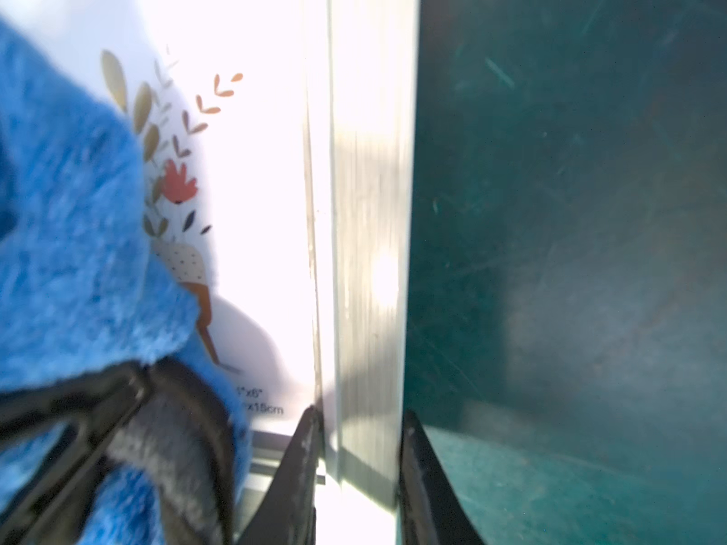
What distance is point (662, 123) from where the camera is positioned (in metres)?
0.075

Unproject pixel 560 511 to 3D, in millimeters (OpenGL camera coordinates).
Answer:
(67, -77, -111)

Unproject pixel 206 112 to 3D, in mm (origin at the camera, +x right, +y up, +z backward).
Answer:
(-40, 38, -75)

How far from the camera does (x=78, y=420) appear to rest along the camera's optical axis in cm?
6.3

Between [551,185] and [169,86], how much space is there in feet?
0.328

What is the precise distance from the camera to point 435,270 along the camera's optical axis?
9.2 cm

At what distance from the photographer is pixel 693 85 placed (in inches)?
2.85

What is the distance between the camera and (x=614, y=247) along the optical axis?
0.084 metres

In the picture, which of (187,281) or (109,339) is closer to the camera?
(109,339)

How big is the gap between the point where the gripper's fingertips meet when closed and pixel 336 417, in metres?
0.012

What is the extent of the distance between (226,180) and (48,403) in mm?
60

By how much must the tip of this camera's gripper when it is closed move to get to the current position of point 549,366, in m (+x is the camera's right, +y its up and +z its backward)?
(0.061, 0.023, -0.001)

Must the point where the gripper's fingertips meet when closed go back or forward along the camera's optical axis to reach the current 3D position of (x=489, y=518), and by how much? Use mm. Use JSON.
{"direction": "forward", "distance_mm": 20}

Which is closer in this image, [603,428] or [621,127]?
[621,127]

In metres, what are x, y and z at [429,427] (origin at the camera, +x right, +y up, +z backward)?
(0.022, -0.050, -0.107)

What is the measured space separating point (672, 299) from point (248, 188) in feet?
0.381

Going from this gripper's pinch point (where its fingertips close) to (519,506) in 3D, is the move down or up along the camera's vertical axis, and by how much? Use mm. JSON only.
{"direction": "down", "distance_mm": 27}

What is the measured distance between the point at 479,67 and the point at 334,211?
0.048 m

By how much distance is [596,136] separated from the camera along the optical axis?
0.254 feet

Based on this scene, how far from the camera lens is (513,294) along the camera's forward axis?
0.300 feet

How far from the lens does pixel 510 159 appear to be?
8.1cm

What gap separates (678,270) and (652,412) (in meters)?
0.042

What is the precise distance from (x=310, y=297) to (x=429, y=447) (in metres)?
0.048

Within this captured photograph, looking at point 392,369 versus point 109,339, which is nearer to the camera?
point 109,339

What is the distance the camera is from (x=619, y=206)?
81 mm
